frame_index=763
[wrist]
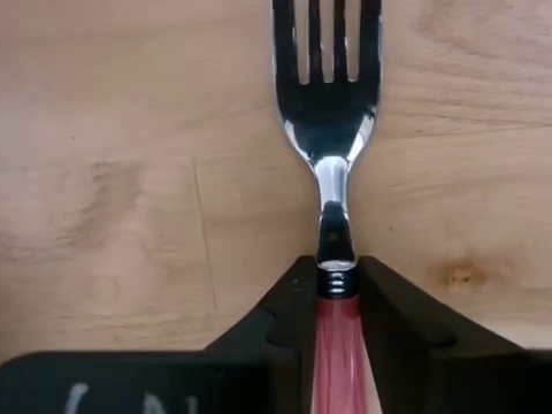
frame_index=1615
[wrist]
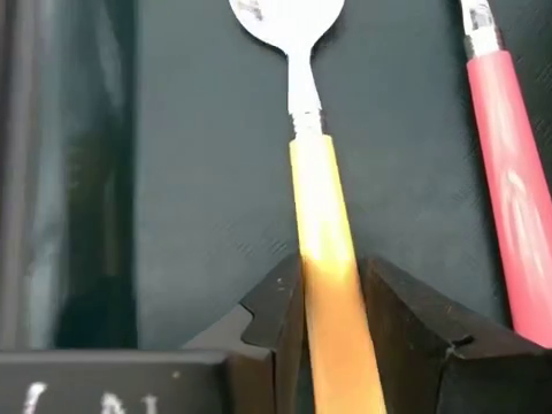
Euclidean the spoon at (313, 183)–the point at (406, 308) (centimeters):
5.6
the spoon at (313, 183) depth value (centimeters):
11.7
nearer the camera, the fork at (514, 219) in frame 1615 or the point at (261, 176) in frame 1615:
fork at (514, 219) in frame 1615
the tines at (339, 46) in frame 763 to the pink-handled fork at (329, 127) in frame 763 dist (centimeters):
1.9
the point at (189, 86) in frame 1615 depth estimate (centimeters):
13.7
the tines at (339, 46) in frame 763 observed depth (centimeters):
9.0
